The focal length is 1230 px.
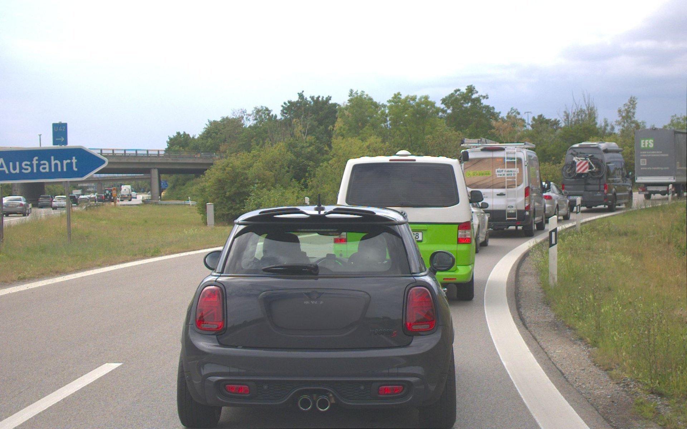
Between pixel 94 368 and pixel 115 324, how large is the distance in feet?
11.1

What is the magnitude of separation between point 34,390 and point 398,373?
350 cm

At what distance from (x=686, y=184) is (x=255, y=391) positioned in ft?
196

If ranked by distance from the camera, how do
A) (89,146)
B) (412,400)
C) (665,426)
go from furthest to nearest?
(89,146) → (665,426) → (412,400)

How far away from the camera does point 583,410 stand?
843 centimetres

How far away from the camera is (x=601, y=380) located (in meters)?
10.4

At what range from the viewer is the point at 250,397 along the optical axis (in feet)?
24.0

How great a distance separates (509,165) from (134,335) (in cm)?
2152

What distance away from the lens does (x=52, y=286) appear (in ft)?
60.5

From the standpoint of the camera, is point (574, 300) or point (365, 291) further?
point (574, 300)

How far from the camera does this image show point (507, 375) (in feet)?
33.2

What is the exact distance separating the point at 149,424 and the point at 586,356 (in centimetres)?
516

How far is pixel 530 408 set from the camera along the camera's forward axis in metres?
8.52

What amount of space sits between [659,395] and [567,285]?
9.04 metres

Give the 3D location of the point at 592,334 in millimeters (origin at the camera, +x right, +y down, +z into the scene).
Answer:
(2642, 1300, 12927)

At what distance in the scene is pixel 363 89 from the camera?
262 ft

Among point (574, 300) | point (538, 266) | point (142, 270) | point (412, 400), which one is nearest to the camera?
point (412, 400)

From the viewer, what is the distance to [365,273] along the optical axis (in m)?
7.29

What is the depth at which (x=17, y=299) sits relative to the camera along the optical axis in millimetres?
16473

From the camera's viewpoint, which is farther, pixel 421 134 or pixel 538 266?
pixel 421 134

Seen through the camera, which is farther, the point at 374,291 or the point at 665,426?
the point at 665,426

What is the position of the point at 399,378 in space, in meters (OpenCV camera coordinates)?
(0.34, 0.98, 7.19)

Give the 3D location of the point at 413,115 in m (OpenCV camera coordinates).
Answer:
(4.65, -6.05, 78.89)
